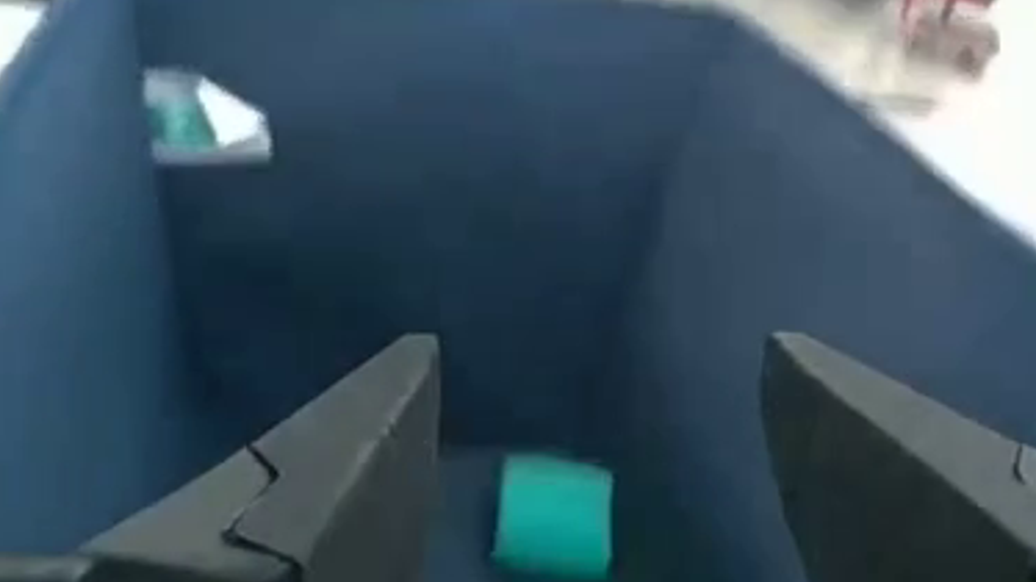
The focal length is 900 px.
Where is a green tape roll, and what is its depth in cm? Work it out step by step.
Position in the image: (552, 522)
Opposite edges: (549, 579), (562, 460)
Apparent span = sqrt((562 - 549)^2 + (579 - 460)^2) = 120 px
Real span ≈ 5.3 cm
Distance from the camera = focal length * real span / apparent span = 900 * 5.3 / 120 = 39.8 cm
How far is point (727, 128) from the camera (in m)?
0.384
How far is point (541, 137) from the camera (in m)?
0.378
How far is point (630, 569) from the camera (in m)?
0.433
